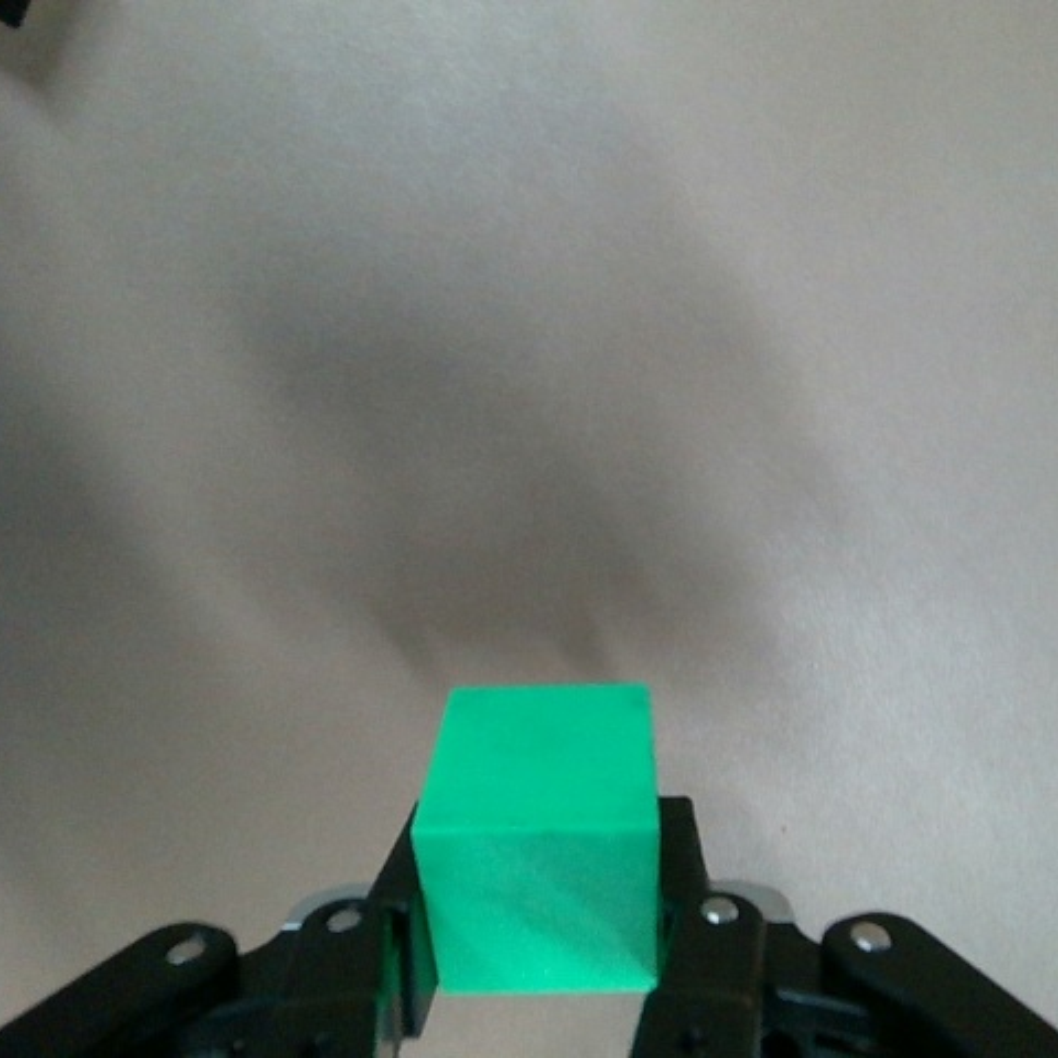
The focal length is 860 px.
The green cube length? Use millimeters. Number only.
49
